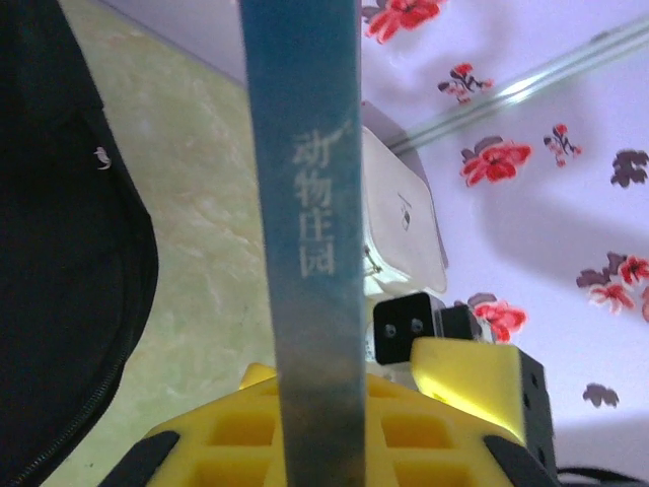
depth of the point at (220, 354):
38.1 centimetres
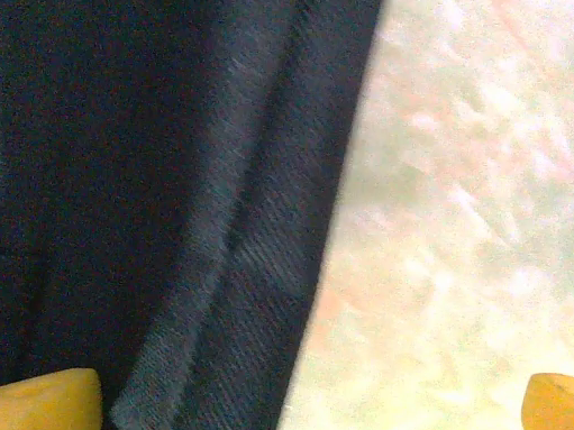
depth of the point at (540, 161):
19.0 centimetres
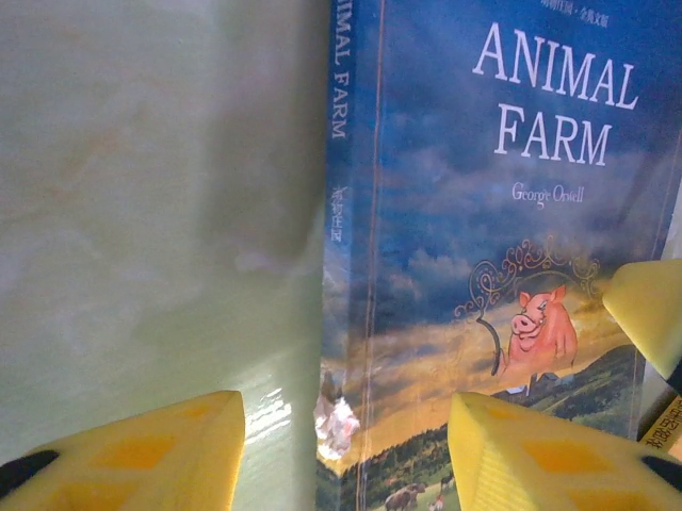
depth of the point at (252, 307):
10.1 centimetres
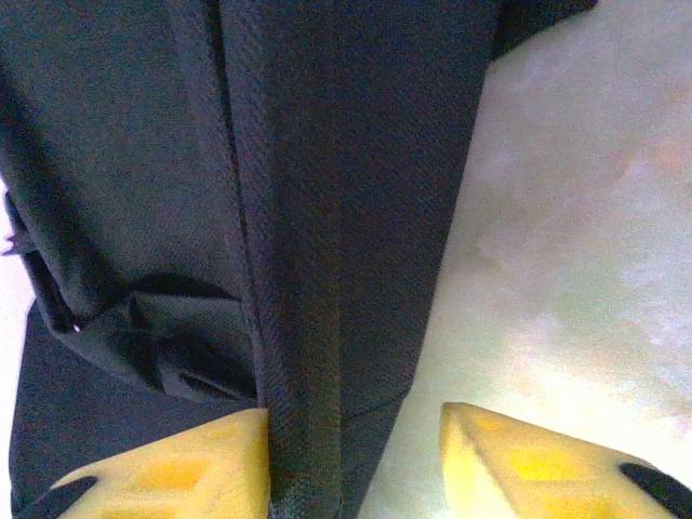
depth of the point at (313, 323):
7.4 centimetres
